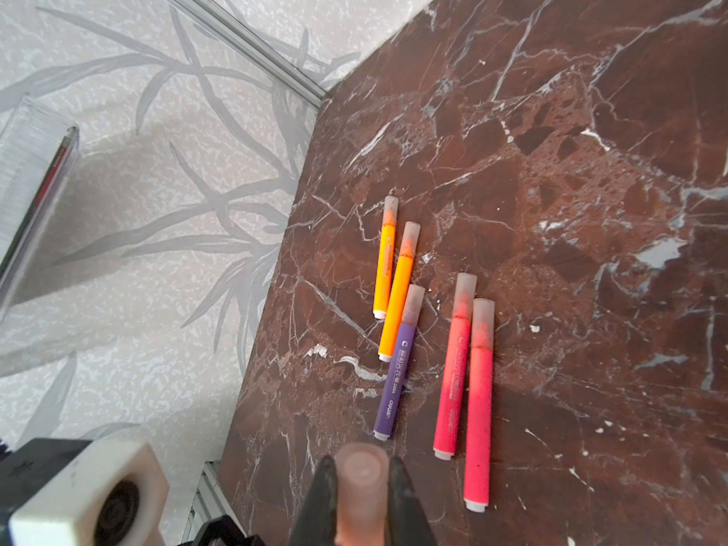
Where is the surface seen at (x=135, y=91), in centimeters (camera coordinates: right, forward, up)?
(-37.8, 55.0, 28.1)

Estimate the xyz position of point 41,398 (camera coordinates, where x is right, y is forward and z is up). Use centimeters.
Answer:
(-46.9, 46.8, -17.0)

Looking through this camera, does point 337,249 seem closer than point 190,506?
Yes

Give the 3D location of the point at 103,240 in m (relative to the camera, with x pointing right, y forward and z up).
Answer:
(-0.412, 0.519, 0.048)

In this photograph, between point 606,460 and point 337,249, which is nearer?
point 606,460

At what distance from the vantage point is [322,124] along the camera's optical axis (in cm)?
65.8

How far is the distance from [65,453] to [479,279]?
0.264 meters

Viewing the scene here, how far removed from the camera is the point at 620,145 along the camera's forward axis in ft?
0.744

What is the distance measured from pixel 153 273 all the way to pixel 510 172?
558mm

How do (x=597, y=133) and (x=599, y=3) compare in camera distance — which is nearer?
(x=597, y=133)

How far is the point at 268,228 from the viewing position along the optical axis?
0.683 metres

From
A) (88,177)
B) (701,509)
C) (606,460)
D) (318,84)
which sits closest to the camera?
(701,509)

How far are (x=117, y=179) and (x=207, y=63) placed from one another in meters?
0.262

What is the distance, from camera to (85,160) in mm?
508

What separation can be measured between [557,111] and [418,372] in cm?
22.9

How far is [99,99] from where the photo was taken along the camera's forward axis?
521 millimetres

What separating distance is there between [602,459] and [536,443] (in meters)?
0.035

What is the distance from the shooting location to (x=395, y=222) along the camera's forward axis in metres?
0.376

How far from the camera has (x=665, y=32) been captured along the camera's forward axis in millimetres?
228

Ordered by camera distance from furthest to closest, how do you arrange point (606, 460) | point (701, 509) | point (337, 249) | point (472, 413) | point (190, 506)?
1. point (190, 506)
2. point (337, 249)
3. point (472, 413)
4. point (606, 460)
5. point (701, 509)

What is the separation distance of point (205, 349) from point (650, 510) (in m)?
0.619

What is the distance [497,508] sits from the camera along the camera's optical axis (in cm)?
21.3

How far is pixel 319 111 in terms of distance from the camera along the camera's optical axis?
2.487ft
